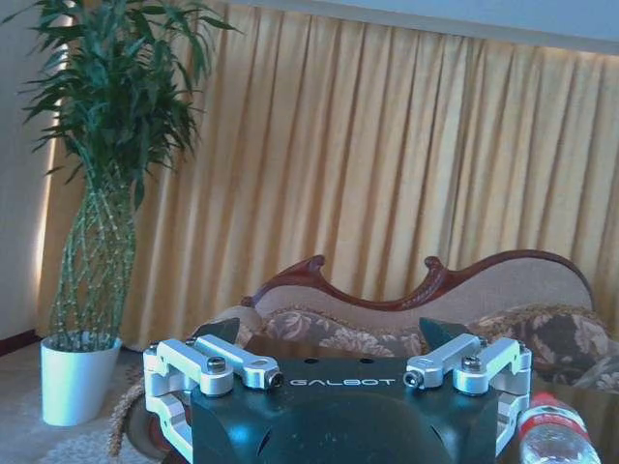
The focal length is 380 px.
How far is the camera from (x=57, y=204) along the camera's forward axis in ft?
7.922

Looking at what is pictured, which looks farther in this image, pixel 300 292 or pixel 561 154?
pixel 561 154

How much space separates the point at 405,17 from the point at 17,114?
7.566 ft

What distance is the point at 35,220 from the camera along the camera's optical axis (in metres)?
2.367

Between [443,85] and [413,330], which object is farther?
[443,85]

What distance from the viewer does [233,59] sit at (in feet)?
7.866

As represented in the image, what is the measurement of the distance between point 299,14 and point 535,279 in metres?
2.053

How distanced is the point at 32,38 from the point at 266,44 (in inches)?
52.15

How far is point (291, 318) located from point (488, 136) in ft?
5.695

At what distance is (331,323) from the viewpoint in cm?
164.1

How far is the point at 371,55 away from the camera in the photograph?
2381mm

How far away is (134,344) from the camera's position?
7.976 ft

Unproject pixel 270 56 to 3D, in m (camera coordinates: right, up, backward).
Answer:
(-0.257, 1.138, -2.394)

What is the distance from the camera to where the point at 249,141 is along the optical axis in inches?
94.76

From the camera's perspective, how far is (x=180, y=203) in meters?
2.425

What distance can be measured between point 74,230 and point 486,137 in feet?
7.669

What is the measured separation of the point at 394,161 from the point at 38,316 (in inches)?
98.83

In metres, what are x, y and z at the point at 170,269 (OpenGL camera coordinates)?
(-0.896, -0.208, -2.429)

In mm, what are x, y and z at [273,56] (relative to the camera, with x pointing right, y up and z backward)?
(-238, 1138, -2393)

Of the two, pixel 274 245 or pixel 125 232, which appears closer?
pixel 125 232

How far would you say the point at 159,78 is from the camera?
1.677m
